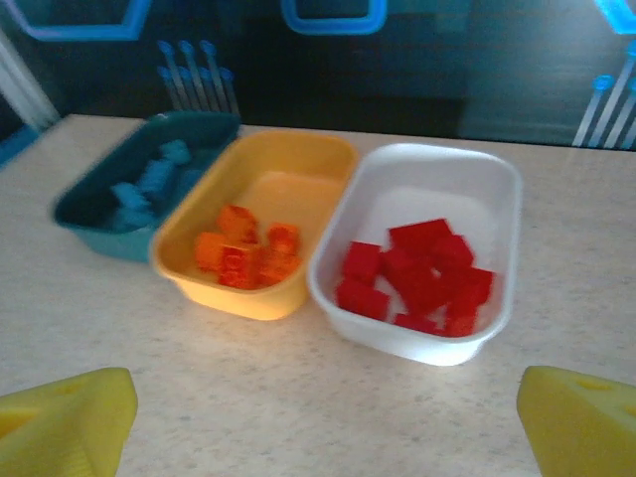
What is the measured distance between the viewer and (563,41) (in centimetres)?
43.7

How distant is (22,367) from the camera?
37.8 cm

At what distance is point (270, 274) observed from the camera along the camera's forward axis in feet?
1.285

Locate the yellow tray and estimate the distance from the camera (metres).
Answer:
[234,299], 0.344 metres

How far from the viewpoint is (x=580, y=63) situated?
1.467 ft

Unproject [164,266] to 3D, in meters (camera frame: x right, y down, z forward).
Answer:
(-0.147, 0.023, 0.368)

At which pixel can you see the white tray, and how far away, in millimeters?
(417, 350), 305 millimeters

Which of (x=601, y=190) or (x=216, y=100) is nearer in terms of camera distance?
(x=601, y=190)

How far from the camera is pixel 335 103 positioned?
0.575 metres

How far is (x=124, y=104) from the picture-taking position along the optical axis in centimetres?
69.8

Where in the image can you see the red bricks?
(417, 271)

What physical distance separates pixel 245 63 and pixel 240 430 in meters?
0.491

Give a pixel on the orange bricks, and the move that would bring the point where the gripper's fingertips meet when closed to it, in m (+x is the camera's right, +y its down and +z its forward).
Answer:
[239, 256], offset (-0.077, -0.021, 0.280)

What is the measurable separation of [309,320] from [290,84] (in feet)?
1.202

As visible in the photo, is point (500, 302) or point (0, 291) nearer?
point (500, 302)

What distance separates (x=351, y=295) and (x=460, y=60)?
339mm

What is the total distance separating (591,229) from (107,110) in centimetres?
79.0

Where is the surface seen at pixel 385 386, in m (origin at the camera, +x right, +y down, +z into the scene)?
(0.055, 0.121, 0.327)

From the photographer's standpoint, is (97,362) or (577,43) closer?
(97,362)

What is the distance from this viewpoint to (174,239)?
0.402m

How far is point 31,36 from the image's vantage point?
65.1cm
